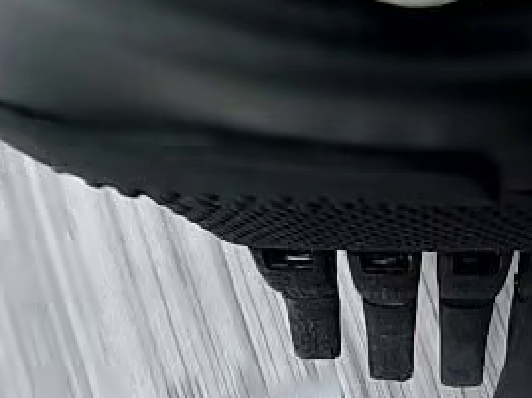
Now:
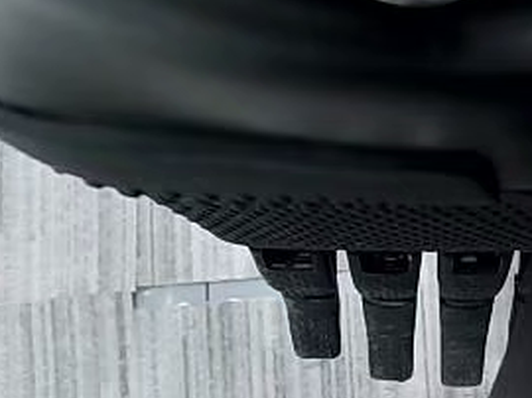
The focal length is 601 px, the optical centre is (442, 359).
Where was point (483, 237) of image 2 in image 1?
on the gripper
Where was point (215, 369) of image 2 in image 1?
out of view
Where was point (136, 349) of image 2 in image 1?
out of view
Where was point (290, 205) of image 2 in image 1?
on the gripper
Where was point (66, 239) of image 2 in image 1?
out of view
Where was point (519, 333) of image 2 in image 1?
on the gripper
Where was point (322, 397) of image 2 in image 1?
out of view
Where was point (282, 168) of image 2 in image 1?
on the gripper
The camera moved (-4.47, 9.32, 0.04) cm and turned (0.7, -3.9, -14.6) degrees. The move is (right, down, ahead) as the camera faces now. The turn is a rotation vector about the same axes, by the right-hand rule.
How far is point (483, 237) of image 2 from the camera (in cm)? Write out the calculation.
Match in image 1: it moves with the camera, so can't triangulate
Depth by eye ≈ 8.8 cm
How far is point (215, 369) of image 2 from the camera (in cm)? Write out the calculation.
Match in image 1: out of view, so can't triangulate
Depth by eye ≈ 63.9 cm
